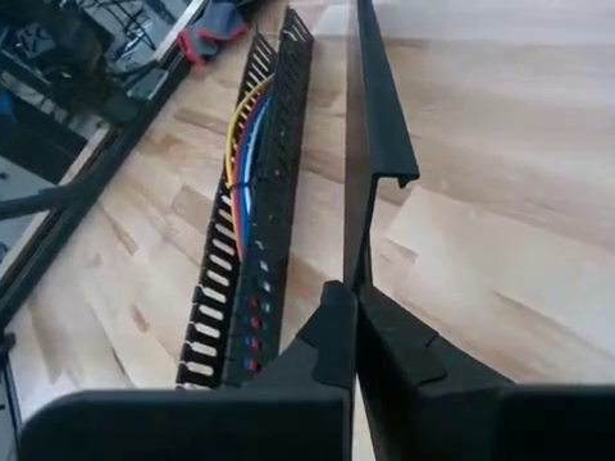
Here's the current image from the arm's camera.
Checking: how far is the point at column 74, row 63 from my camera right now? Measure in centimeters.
That's 54.2 cm.

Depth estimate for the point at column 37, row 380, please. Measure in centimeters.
Around 49.1 cm.

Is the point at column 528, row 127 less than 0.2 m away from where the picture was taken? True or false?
false

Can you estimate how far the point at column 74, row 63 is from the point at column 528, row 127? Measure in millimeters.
Looks like 543 mm.

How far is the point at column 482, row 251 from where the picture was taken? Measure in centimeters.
It's roughly 24.6 cm from the lens.

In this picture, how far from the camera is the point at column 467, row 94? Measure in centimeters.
Around 30.3 cm.

